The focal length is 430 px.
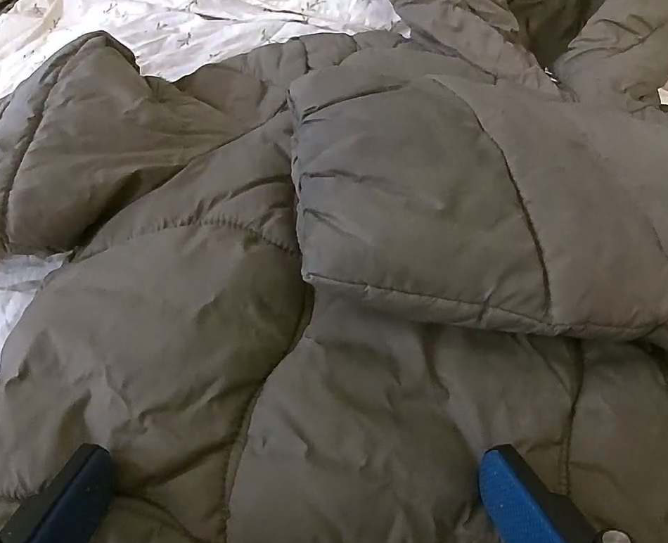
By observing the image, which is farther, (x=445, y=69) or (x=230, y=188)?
(x=445, y=69)

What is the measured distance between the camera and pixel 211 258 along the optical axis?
136mm

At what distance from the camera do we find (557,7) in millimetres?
307

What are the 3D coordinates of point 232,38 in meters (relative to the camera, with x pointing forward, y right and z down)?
(0.341, -0.085, -0.211)

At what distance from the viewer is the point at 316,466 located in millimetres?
100

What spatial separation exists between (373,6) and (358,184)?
0.34 metres

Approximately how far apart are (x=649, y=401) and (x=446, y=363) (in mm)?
81

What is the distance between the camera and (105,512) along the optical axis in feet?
0.28

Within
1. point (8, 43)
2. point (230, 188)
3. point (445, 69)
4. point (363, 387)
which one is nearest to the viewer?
point (363, 387)

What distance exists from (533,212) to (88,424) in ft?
0.47

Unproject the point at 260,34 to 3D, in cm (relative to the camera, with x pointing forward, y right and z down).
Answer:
(34.7, -6.1, -21.6)

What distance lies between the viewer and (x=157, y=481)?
9.4cm

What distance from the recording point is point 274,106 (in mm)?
216

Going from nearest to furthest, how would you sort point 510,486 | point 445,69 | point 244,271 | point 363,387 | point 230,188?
1. point 510,486
2. point 363,387
3. point 244,271
4. point 230,188
5. point 445,69

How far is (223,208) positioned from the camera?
15.5 cm

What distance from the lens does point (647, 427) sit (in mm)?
111

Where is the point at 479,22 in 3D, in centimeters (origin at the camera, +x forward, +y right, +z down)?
(26.1, 10.5, -17.9)

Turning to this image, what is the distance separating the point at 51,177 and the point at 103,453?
0.384ft

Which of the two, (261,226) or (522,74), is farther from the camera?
(522,74)

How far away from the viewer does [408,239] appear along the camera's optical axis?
109mm

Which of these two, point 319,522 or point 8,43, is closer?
point 319,522

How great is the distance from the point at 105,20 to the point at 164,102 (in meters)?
0.28

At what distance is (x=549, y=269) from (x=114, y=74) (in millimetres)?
211
